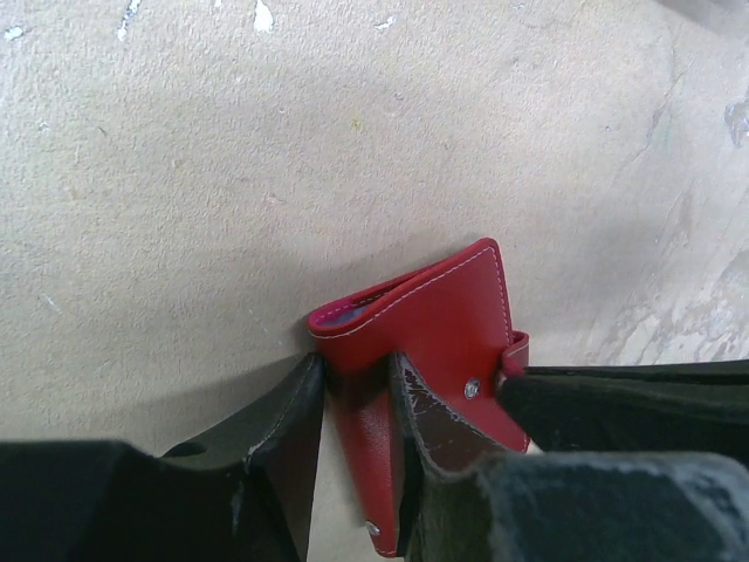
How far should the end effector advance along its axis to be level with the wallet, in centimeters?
The wallet is 1.3 cm ahead.
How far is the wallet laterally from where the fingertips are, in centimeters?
About 2.9 cm right, I think.
